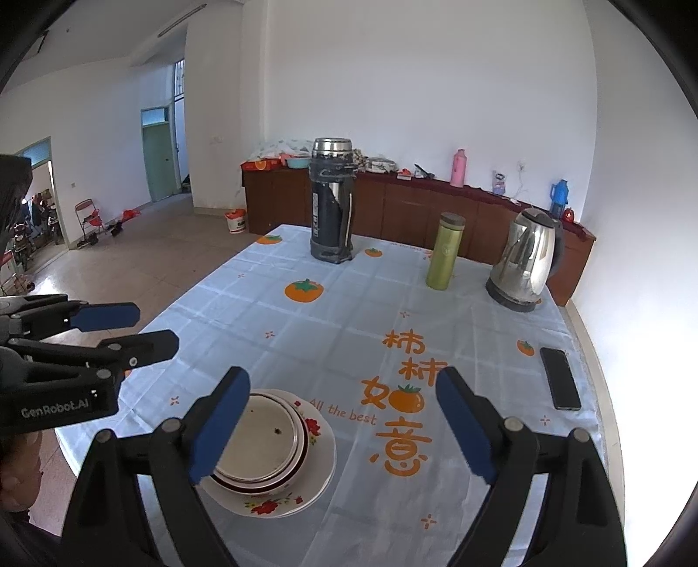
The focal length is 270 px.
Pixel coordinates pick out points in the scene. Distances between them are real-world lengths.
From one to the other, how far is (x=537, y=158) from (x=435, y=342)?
2541mm

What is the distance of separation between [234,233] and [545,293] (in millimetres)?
3194

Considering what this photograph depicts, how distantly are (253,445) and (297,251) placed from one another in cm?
60.0

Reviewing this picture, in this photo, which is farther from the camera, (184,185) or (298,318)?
(184,185)

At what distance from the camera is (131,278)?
218.9 centimetres

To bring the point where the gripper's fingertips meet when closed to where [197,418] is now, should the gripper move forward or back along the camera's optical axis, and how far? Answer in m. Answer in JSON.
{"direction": "back", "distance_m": 0.051}

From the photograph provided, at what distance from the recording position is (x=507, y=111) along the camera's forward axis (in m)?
1.66

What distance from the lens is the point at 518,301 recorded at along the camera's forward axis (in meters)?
0.57

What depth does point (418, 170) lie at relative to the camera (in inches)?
90.40

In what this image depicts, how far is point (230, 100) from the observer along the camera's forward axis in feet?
8.25

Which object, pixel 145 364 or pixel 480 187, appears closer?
pixel 145 364

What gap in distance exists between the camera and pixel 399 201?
7.279 ft

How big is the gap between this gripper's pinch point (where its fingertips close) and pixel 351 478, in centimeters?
24.6

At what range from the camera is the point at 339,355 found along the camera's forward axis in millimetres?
462

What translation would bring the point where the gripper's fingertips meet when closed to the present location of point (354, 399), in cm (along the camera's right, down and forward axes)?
(1.9, 11.7, 25.8)

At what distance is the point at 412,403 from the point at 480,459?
1.081 ft

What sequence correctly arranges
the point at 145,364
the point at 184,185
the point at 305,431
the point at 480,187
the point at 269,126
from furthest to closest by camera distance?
the point at 184,185 > the point at 269,126 > the point at 480,187 > the point at 305,431 > the point at 145,364

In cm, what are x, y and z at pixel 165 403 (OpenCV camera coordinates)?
(-28.8, 17.2, 34.4)

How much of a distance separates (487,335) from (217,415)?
0.56 m

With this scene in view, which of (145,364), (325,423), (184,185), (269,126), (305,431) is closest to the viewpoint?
(145,364)

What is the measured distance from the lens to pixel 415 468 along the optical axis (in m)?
0.29

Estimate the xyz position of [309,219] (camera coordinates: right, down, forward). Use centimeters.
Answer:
(-32.4, -81.4, 265.4)

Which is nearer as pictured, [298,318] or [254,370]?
[254,370]

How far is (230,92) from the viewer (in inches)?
96.27

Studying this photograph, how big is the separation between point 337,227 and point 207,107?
145.03 inches

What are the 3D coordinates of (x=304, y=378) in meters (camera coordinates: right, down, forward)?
(-0.060, 0.129, 0.416)

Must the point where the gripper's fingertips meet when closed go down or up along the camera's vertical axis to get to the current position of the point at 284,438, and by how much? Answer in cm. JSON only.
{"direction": "down", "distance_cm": 13.1}
